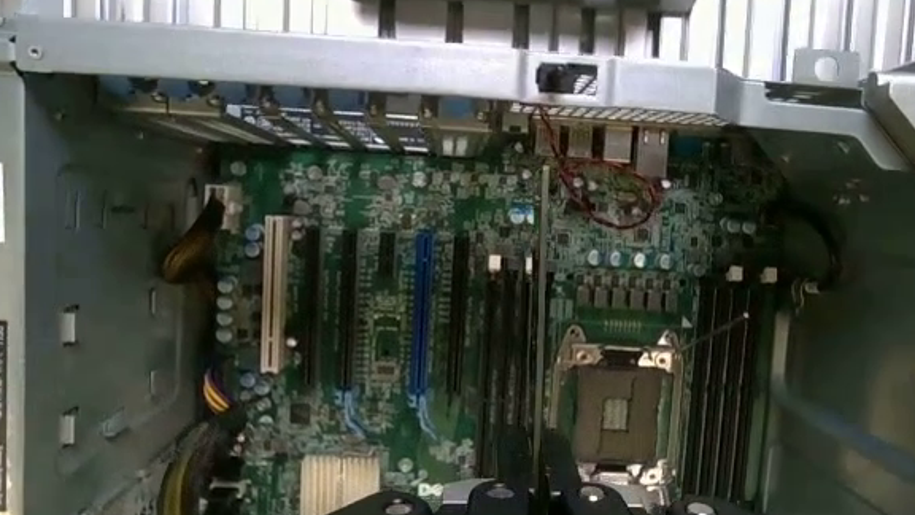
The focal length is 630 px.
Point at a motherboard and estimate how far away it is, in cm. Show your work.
Location: (415, 305)
Edge pixels: (214, 346), (697, 330)
Size in pixels = √((697 − 214)² + (346 − 330)²) = 483 px
Actual size ≈ 27.9 cm
Distance from the camera = focal length × actual size / size in pixels = 630 × 27.9 / 483 = 36.4 cm
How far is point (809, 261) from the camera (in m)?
0.34
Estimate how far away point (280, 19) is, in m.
0.36
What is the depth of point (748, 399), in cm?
37.2
